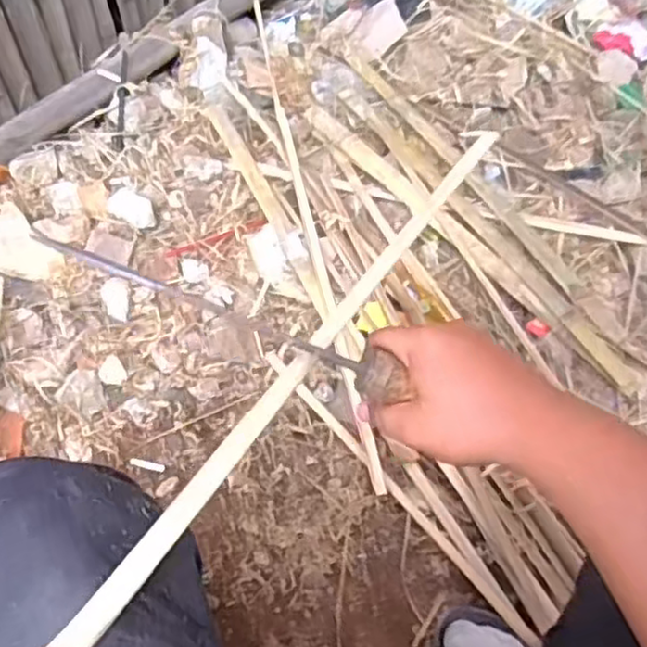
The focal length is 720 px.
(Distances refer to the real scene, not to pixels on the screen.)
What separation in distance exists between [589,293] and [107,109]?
0.684 meters

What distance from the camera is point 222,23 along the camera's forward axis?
3.504ft

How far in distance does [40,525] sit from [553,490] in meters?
0.273

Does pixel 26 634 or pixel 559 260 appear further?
pixel 559 260

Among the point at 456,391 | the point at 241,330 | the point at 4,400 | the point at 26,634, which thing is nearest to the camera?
the point at 26,634

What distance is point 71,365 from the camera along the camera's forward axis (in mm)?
836

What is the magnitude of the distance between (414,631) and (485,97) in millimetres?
770

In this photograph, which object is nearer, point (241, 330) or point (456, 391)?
point (456, 391)

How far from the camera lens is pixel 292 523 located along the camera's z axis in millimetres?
805

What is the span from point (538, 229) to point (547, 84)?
0.278 meters

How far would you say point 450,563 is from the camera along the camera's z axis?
31.48 inches

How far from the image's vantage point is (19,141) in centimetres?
90.2

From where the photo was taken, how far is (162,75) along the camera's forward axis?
104.3 centimetres

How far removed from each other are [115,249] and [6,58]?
0.284m

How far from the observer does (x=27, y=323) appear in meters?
0.829

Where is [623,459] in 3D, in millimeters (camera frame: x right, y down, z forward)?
(150, 68, 368)

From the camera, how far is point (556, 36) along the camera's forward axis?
1165 millimetres

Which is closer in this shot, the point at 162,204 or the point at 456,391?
the point at 456,391

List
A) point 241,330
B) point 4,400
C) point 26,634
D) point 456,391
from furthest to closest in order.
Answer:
point 241,330 > point 4,400 > point 456,391 > point 26,634

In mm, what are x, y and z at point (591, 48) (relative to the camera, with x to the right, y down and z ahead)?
(413, -424, 1148)

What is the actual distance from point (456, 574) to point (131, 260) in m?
0.531

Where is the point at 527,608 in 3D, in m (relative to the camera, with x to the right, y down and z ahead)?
(0.214, 0.300, 0.760)

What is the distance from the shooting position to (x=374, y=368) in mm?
447
